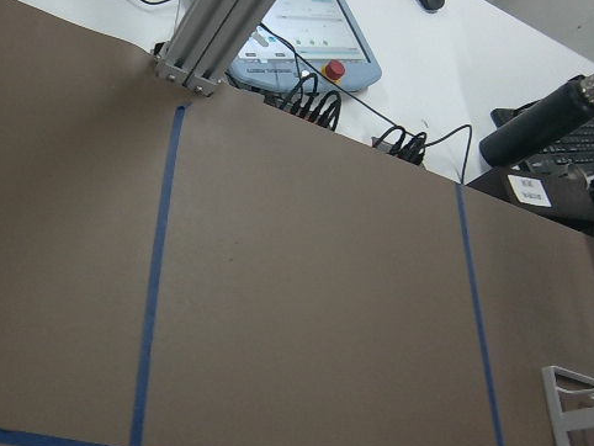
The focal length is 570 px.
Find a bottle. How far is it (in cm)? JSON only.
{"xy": [576, 102], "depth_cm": 87.7}
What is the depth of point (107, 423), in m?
0.43
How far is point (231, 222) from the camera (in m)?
0.57
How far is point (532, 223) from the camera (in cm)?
80.4
